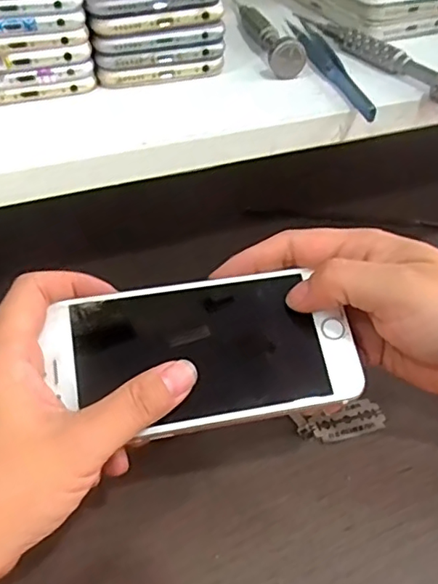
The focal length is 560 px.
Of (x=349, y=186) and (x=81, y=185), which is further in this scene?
(x=349, y=186)

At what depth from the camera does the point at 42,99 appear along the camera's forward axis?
279 millimetres

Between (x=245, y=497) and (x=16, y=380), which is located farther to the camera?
(x=245, y=497)

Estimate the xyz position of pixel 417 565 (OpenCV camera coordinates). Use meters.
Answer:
(0.090, 0.124, 0.243)

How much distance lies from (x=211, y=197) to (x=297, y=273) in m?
0.196

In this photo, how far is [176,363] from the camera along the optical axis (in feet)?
0.753

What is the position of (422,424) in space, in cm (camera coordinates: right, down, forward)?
(11.2, 7.3, 30.0)

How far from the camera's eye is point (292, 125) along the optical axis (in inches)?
10.77

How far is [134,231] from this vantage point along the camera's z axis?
42.5 cm

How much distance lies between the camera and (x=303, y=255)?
0.844 ft

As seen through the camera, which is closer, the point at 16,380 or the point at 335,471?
the point at 16,380

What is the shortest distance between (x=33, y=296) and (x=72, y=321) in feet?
0.063

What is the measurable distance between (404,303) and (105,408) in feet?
0.402

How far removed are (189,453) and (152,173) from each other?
0.142m

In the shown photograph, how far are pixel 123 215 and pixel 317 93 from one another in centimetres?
18.2

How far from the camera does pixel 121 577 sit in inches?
9.48

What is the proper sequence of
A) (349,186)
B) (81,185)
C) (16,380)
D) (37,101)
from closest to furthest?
(16,380)
(81,185)
(37,101)
(349,186)

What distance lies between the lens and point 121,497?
27.0 cm

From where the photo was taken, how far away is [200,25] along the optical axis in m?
0.284

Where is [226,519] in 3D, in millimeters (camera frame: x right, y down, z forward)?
(4, 109, 260)

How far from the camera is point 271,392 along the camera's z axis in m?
0.237

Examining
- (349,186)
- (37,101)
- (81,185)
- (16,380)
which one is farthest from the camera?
(349,186)

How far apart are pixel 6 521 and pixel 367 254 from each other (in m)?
0.173
